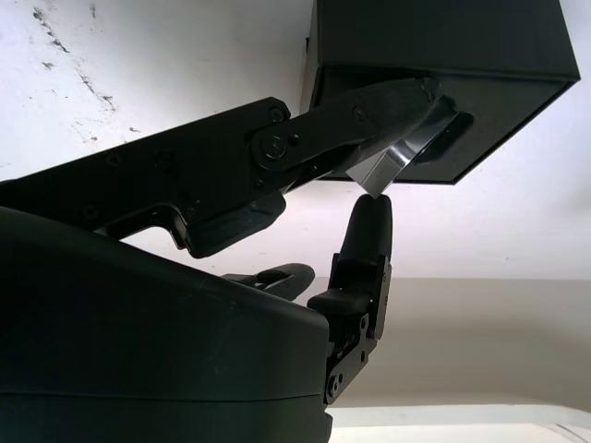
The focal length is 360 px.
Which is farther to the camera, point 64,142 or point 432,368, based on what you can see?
point 432,368

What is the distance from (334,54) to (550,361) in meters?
1.132

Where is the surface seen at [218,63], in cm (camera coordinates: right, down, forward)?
(-3.8, -7.2, 16.3)

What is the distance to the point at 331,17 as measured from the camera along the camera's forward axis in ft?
0.375

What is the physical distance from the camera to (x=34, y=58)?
0.159m

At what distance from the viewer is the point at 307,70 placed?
0.495 ft

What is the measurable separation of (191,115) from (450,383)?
3.218ft

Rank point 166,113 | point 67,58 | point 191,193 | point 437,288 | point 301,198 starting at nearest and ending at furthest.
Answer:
point 191,193 < point 67,58 < point 166,113 < point 301,198 < point 437,288

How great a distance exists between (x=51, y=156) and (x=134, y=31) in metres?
0.147

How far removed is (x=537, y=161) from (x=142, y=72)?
0.844 feet

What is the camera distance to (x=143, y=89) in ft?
0.589

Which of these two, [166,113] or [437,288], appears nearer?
[166,113]

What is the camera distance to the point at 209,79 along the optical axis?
0.570 feet

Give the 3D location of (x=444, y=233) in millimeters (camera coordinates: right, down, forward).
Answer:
(166, 14, 426)

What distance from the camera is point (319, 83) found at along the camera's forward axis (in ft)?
0.379

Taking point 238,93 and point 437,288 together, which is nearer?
point 238,93

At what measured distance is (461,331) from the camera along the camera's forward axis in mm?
981

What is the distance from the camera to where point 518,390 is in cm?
91.3

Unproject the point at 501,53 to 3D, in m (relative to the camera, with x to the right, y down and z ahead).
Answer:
(0.064, -0.054, 0.115)

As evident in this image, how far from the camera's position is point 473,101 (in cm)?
12.5

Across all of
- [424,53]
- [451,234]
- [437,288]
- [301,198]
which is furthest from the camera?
[437,288]

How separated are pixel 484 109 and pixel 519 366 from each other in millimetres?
1047

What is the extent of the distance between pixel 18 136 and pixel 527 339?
3.735 feet
